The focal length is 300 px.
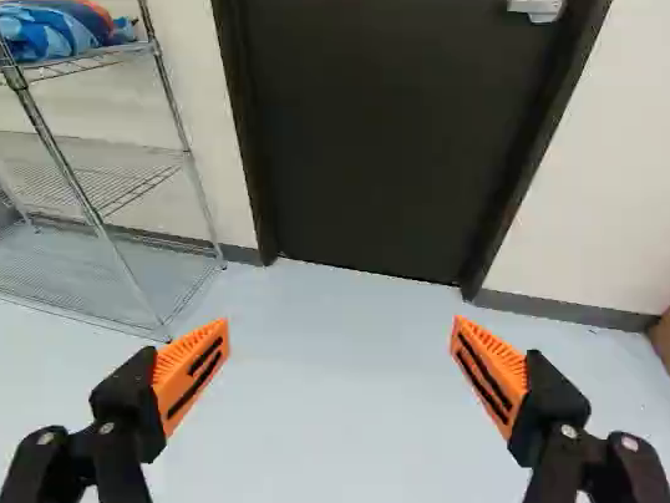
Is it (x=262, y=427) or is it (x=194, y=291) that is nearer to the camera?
(x=262, y=427)

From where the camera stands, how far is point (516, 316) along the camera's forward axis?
49.16 inches

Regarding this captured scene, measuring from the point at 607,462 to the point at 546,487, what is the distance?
31mm

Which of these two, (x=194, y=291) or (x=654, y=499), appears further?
(x=194, y=291)

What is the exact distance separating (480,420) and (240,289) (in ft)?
3.40

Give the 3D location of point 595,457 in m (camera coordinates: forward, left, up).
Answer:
(0.099, -0.089, -0.071)

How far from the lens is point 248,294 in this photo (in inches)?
51.82

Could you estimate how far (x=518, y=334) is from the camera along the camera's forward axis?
117.8 cm

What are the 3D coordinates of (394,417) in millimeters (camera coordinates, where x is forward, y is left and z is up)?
(921, -183, -520)

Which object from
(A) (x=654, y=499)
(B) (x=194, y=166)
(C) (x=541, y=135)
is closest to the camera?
(A) (x=654, y=499)

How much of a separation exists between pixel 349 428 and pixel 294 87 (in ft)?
3.55

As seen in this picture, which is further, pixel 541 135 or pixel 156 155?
pixel 156 155

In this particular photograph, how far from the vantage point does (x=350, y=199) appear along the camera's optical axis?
118.4 cm

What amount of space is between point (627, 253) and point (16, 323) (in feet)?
7.47

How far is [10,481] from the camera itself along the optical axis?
83 millimetres

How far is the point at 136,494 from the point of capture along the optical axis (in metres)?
0.08

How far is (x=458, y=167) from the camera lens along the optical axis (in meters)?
1.02

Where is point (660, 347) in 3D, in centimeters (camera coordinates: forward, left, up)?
(111.0, -124.8, -37.1)

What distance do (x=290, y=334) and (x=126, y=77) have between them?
3.322ft

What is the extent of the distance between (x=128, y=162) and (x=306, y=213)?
2.262ft

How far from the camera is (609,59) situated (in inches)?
27.58

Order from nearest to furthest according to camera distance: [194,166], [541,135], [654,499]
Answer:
[654,499] < [541,135] < [194,166]

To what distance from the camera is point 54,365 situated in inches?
39.71
